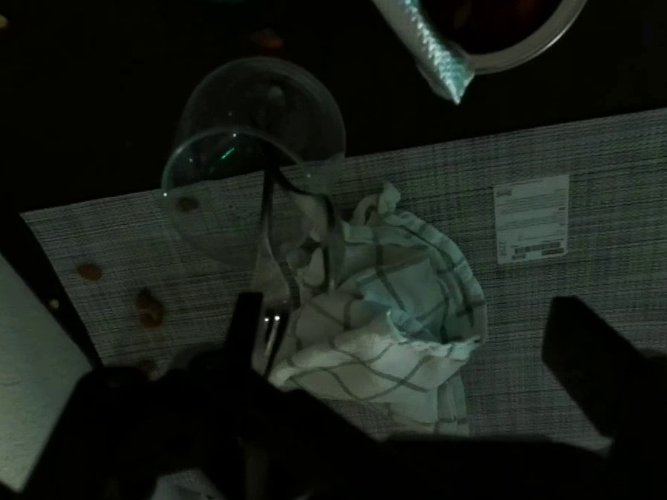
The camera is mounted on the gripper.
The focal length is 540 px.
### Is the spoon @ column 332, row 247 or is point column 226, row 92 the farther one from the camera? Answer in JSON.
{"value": "spoon @ column 332, row 247"}

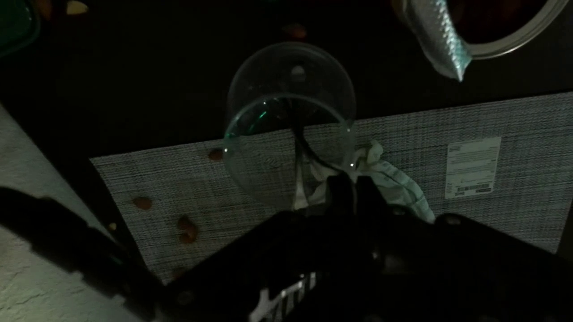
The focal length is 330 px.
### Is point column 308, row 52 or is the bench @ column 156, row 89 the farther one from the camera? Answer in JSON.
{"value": "bench @ column 156, row 89"}

